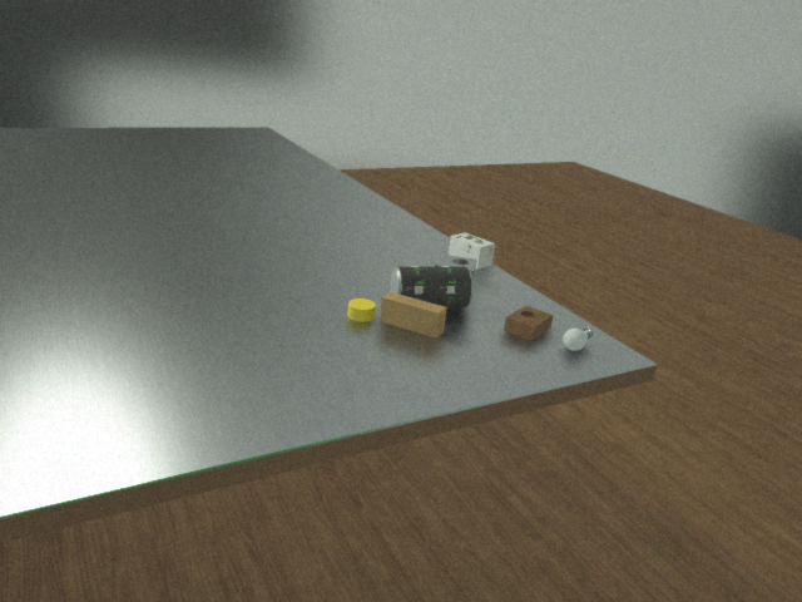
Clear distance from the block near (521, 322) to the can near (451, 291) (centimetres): 6.9
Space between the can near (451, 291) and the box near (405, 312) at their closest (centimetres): 1.2
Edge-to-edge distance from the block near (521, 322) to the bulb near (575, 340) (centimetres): 4.0
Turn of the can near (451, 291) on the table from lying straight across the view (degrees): 12
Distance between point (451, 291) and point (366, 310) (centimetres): 14.0
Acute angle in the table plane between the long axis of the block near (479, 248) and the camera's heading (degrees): 45
